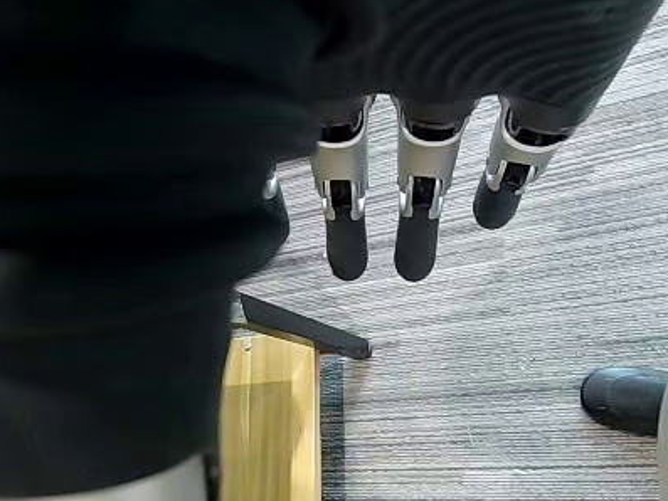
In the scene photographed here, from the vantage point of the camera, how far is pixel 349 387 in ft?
2.069

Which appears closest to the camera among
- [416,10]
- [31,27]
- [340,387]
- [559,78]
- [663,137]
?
[31,27]

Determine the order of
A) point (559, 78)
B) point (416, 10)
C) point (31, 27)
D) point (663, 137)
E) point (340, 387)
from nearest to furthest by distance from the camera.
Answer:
1. point (31, 27)
2. point (416, 10)
3. point (559, 78)
4. point (663, 137)
5. point (340, 387)

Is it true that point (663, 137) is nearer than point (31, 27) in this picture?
No

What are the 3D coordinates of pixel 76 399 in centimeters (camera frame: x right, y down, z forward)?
(-2.6, 1.5, 5.3)

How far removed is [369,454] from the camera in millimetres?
593

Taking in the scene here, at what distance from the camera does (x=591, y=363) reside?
1.641 ft

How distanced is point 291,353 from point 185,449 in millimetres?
506

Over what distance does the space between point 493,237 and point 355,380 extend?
246 millimetres

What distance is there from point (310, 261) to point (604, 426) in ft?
1.372

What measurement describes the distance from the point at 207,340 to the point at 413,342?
56.4 centimetres

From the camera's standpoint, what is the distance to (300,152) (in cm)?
6.3

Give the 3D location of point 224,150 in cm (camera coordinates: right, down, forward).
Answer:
(-1.0, -1.0, 5.2)

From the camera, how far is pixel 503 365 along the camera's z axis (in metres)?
0.544

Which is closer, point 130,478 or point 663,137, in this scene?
point 130,478

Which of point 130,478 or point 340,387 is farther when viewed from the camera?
point 340,387

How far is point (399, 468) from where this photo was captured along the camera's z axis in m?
0.570

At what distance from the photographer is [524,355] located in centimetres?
53.6

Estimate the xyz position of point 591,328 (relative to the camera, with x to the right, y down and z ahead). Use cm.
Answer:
(27.4, 8.3, 50.9)

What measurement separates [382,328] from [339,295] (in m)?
0.080

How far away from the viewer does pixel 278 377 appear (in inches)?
21.69

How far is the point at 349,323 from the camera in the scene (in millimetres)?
655
